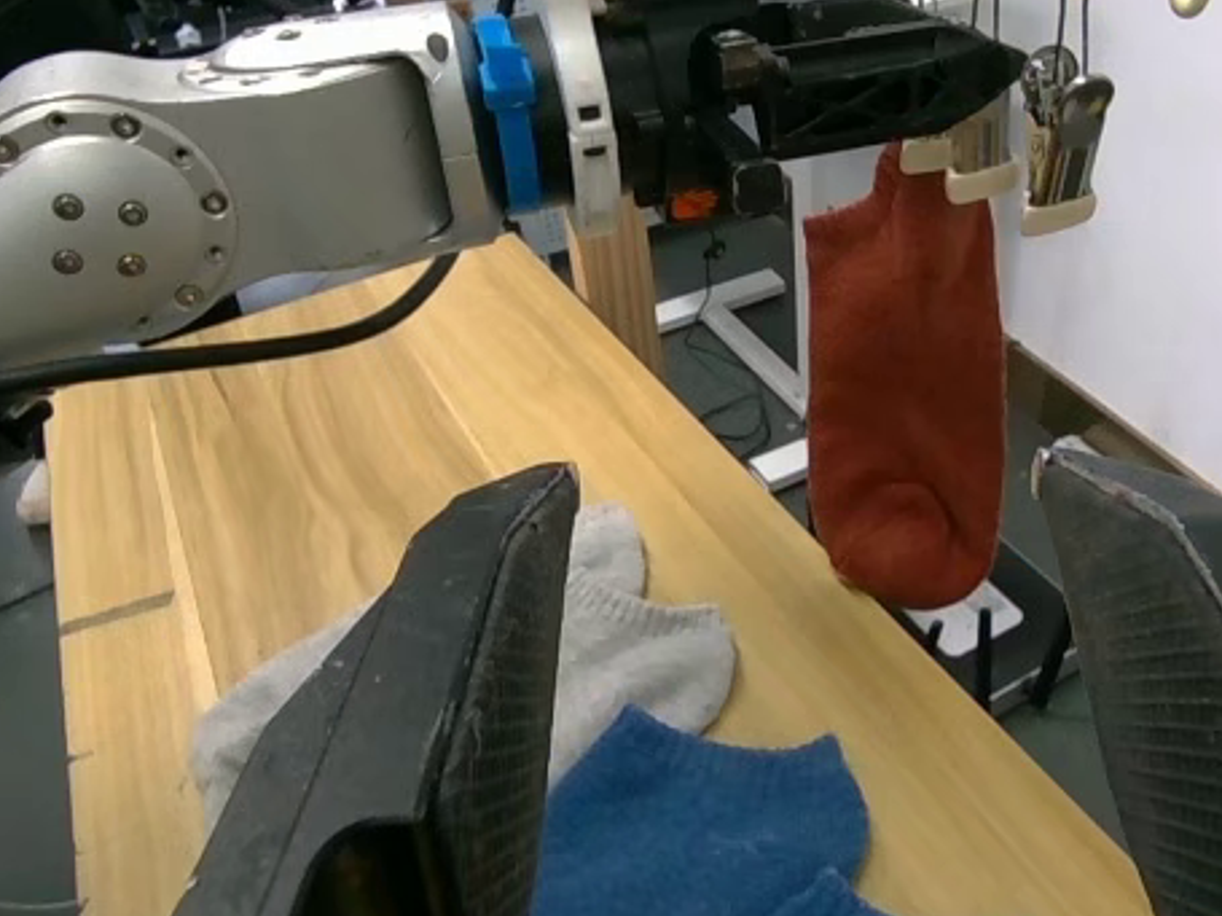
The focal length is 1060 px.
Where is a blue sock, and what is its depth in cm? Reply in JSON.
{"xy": [675, 839], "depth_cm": 32.9}
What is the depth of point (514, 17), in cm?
25.2
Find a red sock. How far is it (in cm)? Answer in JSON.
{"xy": [909, 347], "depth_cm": 36.2}
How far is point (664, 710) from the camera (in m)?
0.370
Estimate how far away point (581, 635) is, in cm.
39.5
